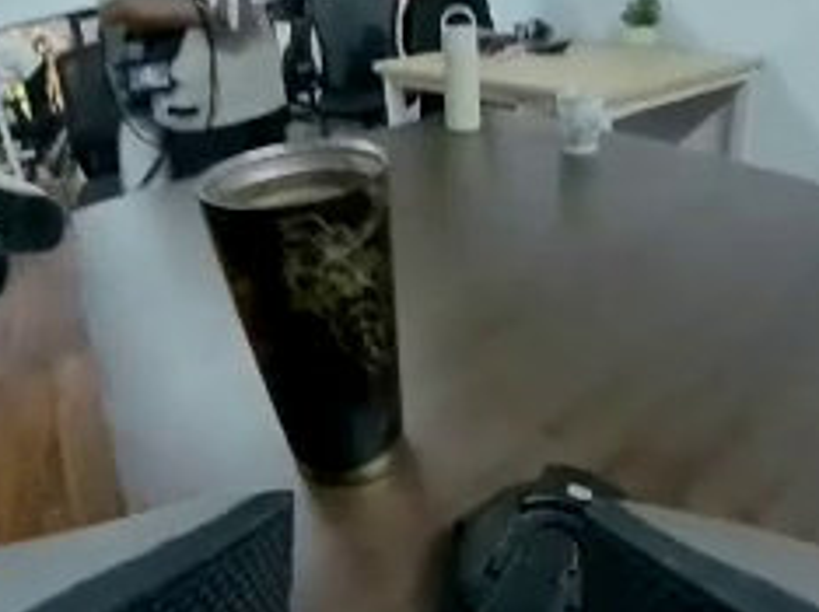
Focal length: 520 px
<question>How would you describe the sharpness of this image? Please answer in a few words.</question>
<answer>Soft and somewhat blurry</answer>
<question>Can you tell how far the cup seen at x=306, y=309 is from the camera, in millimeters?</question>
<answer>217</answer>
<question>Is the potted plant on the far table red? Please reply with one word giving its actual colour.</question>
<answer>Green</answer>
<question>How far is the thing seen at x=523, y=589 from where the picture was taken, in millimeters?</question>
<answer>173</answer>
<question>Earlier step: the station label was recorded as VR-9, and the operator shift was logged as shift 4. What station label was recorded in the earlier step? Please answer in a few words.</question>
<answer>Station label VR-9</answer>
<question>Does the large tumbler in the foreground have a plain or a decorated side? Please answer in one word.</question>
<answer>Decorated</answer>
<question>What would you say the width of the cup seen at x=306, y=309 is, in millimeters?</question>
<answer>68</answer>
